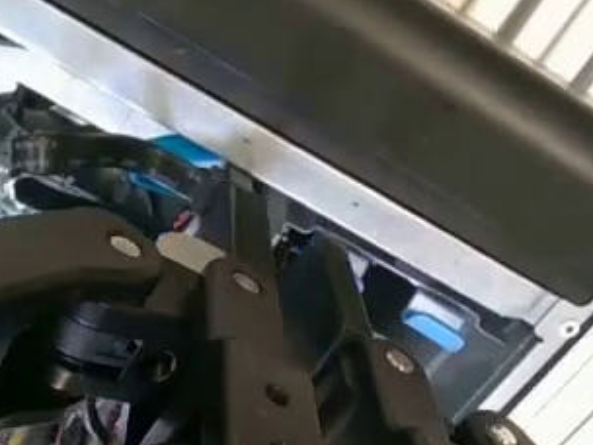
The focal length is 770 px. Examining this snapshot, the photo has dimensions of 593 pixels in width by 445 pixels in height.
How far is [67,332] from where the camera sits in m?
0.099

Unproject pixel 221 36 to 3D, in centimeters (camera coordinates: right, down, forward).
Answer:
(-1.5, -3.8, 15.9)

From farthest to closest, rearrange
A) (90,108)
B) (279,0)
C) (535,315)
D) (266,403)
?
(90,108) > (535,315) > (279,0) > (266,403)

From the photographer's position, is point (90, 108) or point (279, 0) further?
point (90, 108)

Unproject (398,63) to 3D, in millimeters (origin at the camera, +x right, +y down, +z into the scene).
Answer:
(21, -33, 164)

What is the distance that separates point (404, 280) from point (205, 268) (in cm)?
9.4

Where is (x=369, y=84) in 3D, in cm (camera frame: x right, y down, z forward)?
(1.5, -2.8, 16.4)

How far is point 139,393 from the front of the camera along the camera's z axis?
10.6cm

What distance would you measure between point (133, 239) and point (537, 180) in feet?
0.326

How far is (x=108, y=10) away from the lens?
0.158m

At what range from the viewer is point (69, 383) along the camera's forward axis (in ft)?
0.333

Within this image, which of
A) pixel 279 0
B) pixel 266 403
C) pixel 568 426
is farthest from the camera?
pixel 568 426

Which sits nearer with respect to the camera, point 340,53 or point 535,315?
point 340,53

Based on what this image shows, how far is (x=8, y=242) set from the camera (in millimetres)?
94

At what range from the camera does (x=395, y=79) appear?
16.4 cm

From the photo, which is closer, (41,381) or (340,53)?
(41,381)

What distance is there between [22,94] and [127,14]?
6.71 inches

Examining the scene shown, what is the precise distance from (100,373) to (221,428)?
29 mm

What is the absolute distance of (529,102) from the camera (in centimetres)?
17.1

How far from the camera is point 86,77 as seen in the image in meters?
0.163

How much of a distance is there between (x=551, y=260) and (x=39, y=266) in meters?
0.125

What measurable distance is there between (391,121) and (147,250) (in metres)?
0.075

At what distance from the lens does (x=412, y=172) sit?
6.73 inches
